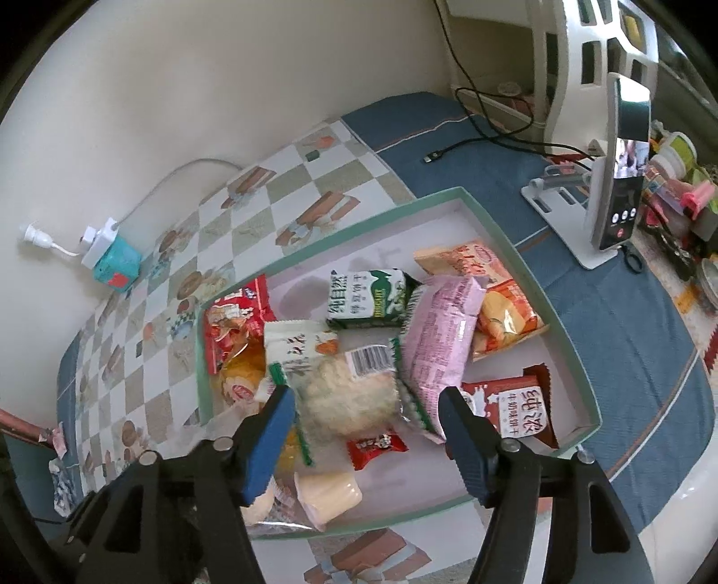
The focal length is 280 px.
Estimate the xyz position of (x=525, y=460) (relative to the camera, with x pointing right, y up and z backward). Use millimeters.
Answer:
(47, -42, -62)

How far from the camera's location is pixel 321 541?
0.16 m

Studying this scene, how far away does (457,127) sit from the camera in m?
0.31

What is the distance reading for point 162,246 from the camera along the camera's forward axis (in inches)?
15.82

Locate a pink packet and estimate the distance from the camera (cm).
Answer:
[442, 342], 14.8 cm

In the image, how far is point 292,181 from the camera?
13.54 inches

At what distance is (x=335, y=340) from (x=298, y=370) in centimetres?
4.8

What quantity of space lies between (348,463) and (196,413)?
0.575ft

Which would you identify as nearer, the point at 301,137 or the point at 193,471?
the point at 193,471

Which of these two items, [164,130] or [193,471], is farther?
[164,130]

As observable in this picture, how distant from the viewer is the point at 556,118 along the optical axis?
199 mm

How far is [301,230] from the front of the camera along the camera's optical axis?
0.966ft

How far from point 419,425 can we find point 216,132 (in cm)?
49.9

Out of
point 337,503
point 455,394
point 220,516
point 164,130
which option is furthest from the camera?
point 164,130

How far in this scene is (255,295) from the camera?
0.23 meters

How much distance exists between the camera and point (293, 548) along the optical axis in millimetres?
163

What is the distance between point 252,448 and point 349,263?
0.673 ft

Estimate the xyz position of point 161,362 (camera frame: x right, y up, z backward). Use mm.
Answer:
(-263, -59, -285)

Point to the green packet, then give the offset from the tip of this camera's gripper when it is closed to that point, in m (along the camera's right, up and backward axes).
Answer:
(373, 298), offset (0.006, 0.050, -0.075)
